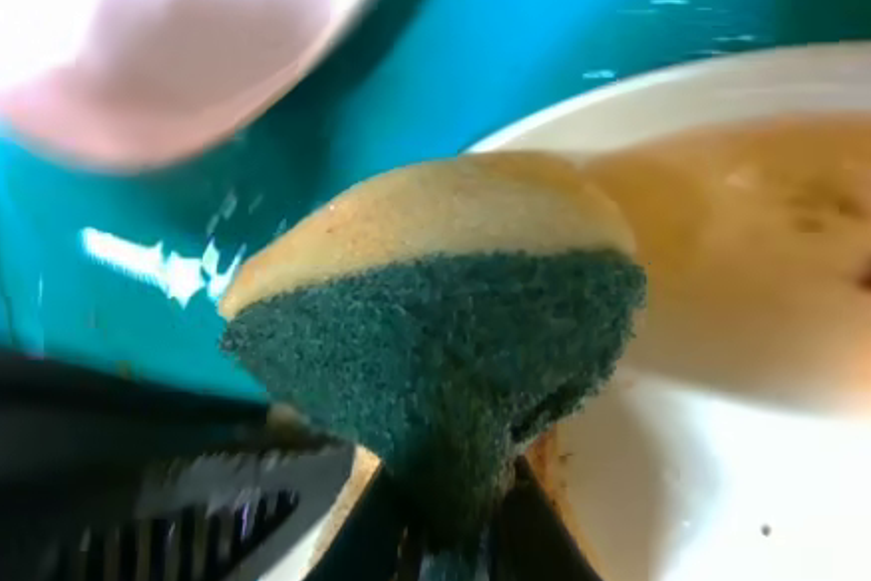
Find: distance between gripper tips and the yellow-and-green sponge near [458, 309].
Measured from the fingertips, the yellow-and-green sponge near [458, 309] is 3.8 centimetres away.
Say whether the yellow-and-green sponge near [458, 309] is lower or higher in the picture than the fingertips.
The yellow-and-green sponge near [458, 309] is higher in the picture.
